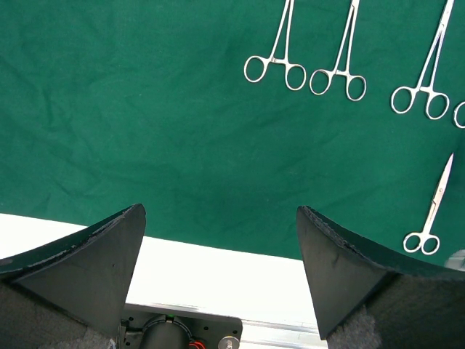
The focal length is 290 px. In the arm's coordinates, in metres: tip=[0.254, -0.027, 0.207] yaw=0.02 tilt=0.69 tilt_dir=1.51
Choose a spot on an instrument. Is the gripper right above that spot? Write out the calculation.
Instrument: at (423, 236)
Spot straight below the gripper: (218, 161)
Gap right in the image ~ 0.270 m
Gap up in the image ~ -0.102 m
Image right, in the arm's axes = (cos(yaw), sin(yaw)) = (cos(0.02), sin(0.02)) = (1.000, 0.020)
Image up, in the arm's axes = (-sin(yaw), cos(yaw)) = (-0.020, 1.000)
Move = gap right * image right + gap up * image up = 0.270 * (1.000, 0.020) + (-0.102) * (-0.020, 1.000) = (0.272, -0.097) m
Target = tip + move = (0.254, -0.027) + (0.272, -0.097) = (0.526, -0.124) m
Length of the move = sqrt(0.272**2 + (-0.097)**2) = 0.289 m
Lined up (within 0.02 m)? 0.289 >= 0.02, so no
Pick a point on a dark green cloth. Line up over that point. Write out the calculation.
Dark green cloth: at (129, 105)
Spot straight below the gripper: (218, 161)
Gap right in the image ~ -0.099 m
Gap up in the image ~ 0.063 m
Image right, in the arm's axes = (cos(yaw), sin(yaw)) = (cos(0.02), sin(0.02)) = (1.000, 0.020)
Image up, in the arm's axes = (-sin(yaw), cos(yaw)) = (-0.020, 1.000)
Move = gap right * image right + gap up * image up = -0.099 * (1.000, 0.020) + 0.063 * (-0.020, 1.000) = (-0.100, 0.061) m
Target = tip + move = (0.254, -0.027) + (-0.100, 0.061) = (0.154, 0.034) m
Length of the move = sqrt((-0.100)**2 + 0.061**2) = 0.117 m
Lined up already (within 0.02 m)? 0.117 >= 0.02, so no
